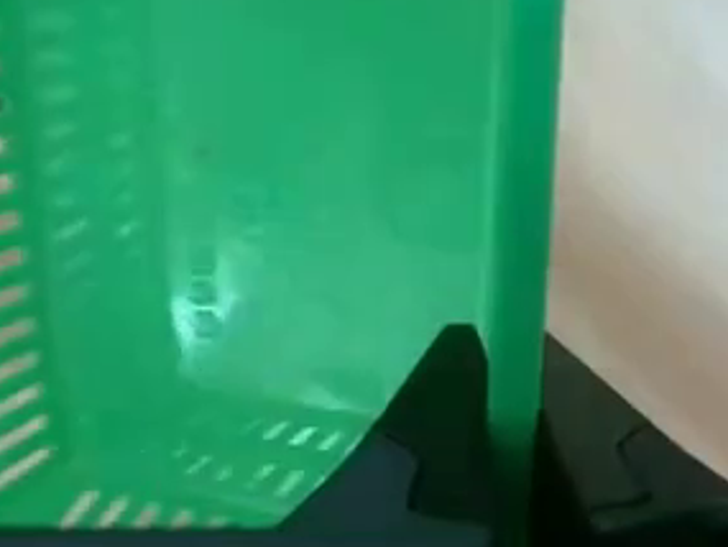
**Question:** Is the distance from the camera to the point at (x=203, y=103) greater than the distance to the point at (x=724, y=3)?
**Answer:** no

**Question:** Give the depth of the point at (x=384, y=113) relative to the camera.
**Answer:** That's 16.8 centimetres.

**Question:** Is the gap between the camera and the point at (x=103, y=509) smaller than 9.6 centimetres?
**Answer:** no

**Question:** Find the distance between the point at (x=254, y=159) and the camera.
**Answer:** The point at (x=254, y=159) sits about 17.8 centimetres away.

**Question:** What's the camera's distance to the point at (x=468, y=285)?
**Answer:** Its depth is about 17.2 centimetres.

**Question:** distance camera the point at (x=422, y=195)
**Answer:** I'd say 17.0 centimetres.

